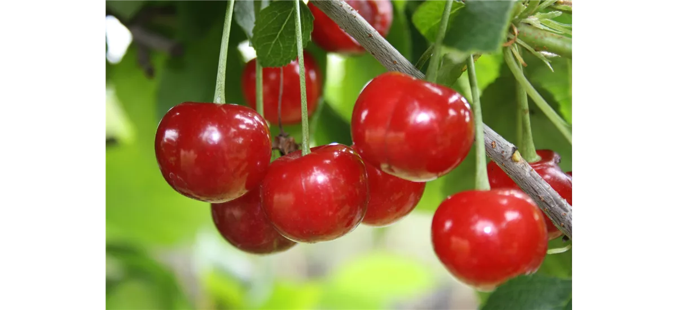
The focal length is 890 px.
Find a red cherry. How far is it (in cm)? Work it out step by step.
Location: (412, 127)
Edges: (353, 110), (471, 145)
Apparent size = √((471 - 353)² + (145 - 110)²) = 123 px
Actual size ≈ 2.2 cm
Depth = focal length × actual size / apparent size = 890 × 2.2 / 123 = 15.9 cm
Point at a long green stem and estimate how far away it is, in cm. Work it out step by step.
Location: (478, 131)
Edges: (471, 54), (483, 189)
Apparent size = √((483 - 471)² + (189 - 54)²) = 136 px
Actual size ≈ 2.4 cm
Depth = focal length × actual size / apparent size = 890 × 2.4 / 136 = 15.7 cm
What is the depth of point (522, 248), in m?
0.15
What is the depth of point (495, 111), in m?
0.24
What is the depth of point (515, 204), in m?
0.16
